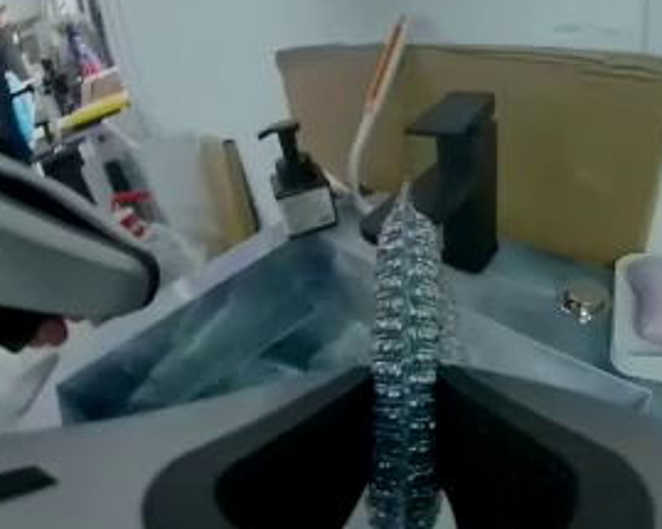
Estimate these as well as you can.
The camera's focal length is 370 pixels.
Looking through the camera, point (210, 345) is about 18.3 in away.
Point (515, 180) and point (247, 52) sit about 24.7 in from each other.
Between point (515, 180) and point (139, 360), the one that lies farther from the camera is point (139, 360).
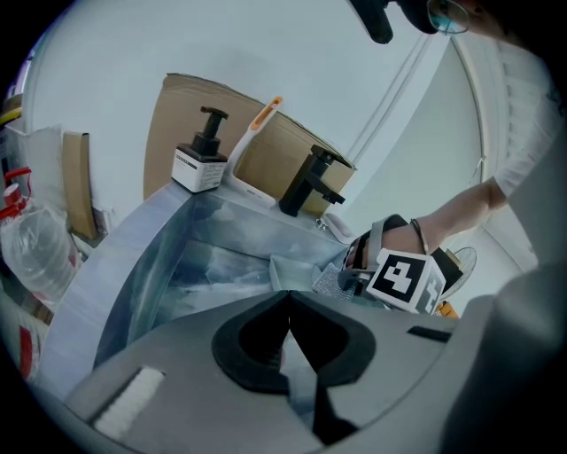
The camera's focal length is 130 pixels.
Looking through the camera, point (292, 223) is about 12.2 in away.
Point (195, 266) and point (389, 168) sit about 33.4 in from each other.
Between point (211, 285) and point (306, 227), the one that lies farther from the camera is point (306, 227).
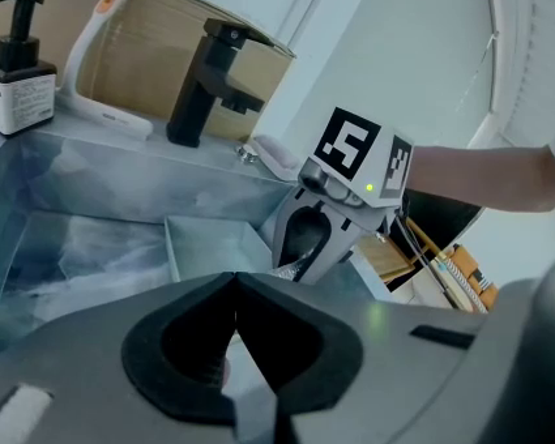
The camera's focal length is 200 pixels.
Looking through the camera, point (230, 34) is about 6.0 in away.
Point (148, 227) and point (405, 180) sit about 13.3 in from each other.
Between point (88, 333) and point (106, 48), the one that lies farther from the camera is point (106, 48).
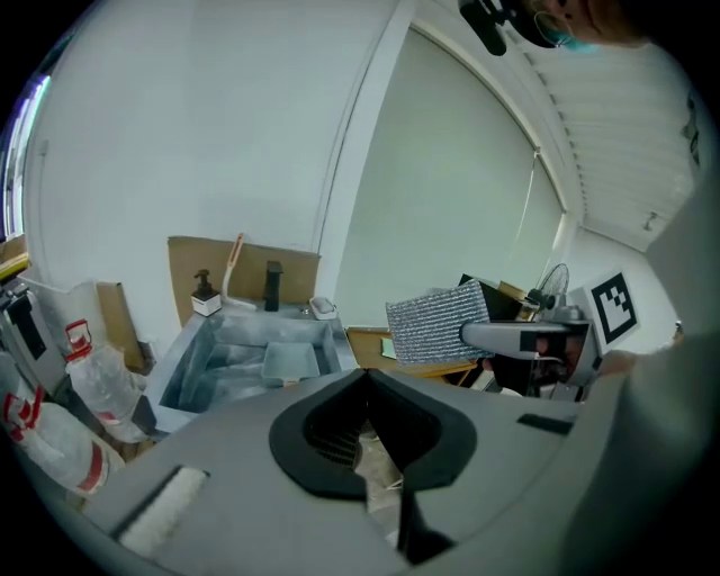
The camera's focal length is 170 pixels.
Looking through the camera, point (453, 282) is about 49.4 in away.
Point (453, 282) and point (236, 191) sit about 56.9 in from each other.
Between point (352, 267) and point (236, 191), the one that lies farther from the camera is point (352, 267).
